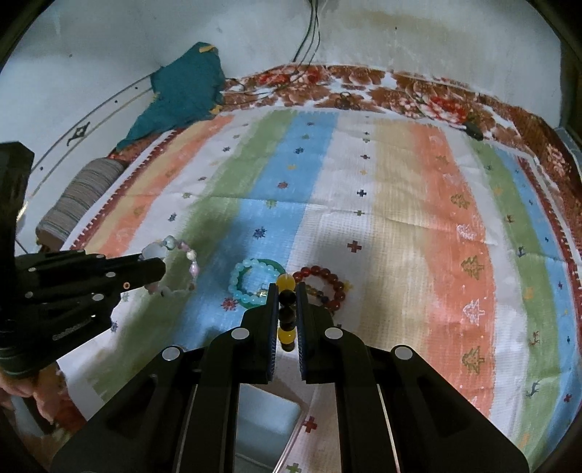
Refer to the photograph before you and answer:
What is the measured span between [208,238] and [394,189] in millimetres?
324

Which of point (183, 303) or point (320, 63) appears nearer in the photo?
point (183, 303)

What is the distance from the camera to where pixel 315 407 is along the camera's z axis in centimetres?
18.3

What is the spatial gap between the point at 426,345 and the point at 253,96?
2.906ft

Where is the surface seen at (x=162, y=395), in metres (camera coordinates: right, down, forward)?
(-0.037, 0.046, 0.045)

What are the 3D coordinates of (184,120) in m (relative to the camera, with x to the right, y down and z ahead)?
(-0.393, -0.435, 0.685)

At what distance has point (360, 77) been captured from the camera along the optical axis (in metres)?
0.648

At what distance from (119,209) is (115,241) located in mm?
120

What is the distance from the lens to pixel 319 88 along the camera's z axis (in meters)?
0.672

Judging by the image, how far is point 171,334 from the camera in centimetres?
24.9

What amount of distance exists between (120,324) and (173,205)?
25.5 cm

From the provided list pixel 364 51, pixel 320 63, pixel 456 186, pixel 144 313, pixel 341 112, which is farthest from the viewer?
pixel 320 63

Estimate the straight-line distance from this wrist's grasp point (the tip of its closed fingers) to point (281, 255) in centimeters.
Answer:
18.0

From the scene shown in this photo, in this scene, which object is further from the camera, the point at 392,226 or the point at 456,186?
the point at 456,186

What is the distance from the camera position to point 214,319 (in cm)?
26.4

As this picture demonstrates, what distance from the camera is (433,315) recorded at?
0.223 metres

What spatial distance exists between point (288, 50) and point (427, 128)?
65.4 centimetres

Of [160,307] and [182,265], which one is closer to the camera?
[160,307]

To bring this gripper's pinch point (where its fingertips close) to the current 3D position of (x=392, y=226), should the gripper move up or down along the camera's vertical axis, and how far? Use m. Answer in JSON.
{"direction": "up", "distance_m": 0.053}

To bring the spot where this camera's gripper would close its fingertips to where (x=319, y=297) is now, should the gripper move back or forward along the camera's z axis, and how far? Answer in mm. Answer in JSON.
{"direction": "forward", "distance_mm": 135}

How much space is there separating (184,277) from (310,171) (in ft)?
0.955

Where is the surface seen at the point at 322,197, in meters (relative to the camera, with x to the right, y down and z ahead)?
(0.053, -0.066, 0.362)

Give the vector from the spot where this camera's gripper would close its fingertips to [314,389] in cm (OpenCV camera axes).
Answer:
(2.5, 12.5, 6.9)

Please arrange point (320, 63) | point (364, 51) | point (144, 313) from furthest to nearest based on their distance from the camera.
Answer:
point (320, 63) > point (364, 51) > point (144, 313)

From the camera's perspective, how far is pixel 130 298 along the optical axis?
28.6cm

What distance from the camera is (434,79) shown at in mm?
567

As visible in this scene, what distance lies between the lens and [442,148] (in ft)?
1.379
